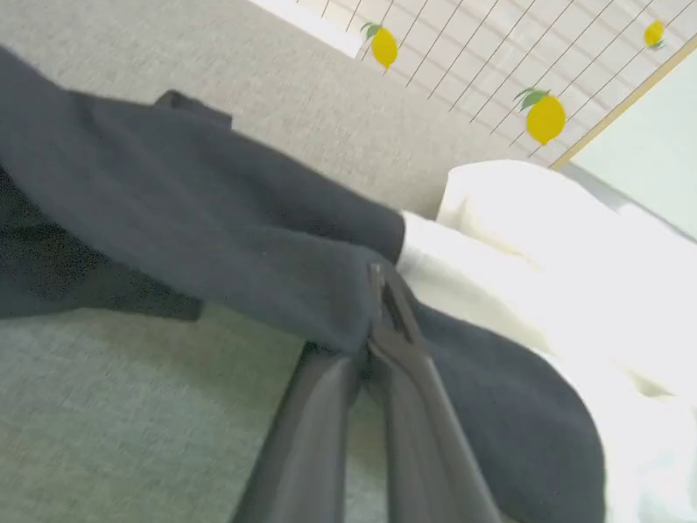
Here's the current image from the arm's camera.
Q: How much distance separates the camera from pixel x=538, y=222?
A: roughly 190 mm
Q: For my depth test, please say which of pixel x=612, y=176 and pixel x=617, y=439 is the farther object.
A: pixel x=612, y=176
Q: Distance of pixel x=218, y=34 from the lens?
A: roughly 248 mm
